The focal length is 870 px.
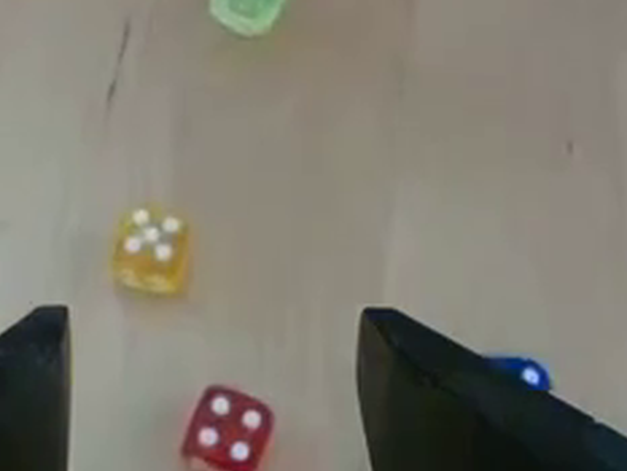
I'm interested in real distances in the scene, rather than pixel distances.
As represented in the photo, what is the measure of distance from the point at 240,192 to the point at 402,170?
37 mm

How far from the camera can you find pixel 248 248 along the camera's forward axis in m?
0.19

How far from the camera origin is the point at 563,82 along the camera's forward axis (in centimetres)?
22.2

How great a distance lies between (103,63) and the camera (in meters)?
0.20

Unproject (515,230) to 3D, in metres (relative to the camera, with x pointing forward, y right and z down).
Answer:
(0.203, 0.042, -0.001)

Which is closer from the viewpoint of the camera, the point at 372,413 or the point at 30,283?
the point at 372,413

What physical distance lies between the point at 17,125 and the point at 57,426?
12.3cm

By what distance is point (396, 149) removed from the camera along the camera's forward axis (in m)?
0.21

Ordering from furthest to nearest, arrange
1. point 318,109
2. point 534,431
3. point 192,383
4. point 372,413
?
point 318,109
point 192,383
point 372,413
point 534,431

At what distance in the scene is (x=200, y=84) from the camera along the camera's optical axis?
0.676ft

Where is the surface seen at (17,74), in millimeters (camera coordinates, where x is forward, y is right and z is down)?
(199, -71, -39)

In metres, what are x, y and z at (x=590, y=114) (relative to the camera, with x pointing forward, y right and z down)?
(0.219, 0.062, -0.029)

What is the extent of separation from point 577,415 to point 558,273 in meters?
0.12

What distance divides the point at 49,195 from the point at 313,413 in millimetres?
73

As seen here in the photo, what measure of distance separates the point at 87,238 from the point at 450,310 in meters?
0.08

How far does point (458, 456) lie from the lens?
3.34 inches

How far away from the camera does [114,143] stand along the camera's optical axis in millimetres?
195

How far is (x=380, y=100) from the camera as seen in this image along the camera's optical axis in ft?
0.70

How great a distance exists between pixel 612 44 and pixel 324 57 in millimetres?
71

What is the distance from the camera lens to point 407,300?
0.19 metres

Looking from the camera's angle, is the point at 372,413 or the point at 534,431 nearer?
the point at 534,431

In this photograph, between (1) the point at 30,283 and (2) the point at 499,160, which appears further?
(2) the point at 499,160

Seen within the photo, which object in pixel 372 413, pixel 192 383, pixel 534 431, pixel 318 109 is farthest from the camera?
pixel 318 109
